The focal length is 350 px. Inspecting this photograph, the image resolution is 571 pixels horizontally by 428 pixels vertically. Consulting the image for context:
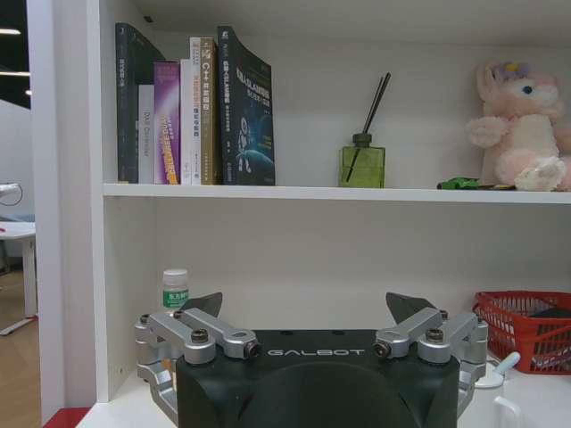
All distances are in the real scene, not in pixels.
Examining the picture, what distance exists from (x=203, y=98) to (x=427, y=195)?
379 mm

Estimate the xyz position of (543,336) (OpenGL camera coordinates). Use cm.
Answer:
(46.2, -21.1, -62.7)

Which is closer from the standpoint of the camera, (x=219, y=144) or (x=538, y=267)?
(x=219, y=144)

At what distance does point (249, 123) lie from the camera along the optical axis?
639 millimetres

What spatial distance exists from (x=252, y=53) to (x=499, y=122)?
1.662 feet

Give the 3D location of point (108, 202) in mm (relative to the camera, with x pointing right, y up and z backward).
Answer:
(-274, 25, -540)

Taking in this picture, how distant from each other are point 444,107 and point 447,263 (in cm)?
34.8

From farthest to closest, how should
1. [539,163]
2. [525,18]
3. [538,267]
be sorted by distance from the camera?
[538,267], [525,18], [539,163]

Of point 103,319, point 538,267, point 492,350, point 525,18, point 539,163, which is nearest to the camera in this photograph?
point 103,319

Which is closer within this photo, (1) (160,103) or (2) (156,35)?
(1) (160,103)

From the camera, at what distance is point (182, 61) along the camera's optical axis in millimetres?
470

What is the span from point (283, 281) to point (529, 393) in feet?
1.602

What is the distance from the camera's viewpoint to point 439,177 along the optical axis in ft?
2.515

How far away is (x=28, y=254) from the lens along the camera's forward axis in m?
2.527

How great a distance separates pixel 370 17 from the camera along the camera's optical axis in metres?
0.650

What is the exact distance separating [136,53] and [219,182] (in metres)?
0.250

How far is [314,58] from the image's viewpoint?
74.3 centimetres

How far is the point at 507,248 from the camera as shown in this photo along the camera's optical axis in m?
0.801

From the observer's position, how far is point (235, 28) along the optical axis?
0.649 metres

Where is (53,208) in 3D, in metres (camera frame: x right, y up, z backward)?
(-0.500, 0.023, -0.752)

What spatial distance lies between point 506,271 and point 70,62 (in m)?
1.062

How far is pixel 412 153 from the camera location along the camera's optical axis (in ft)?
2.541

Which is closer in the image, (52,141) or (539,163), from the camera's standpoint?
(539,163)
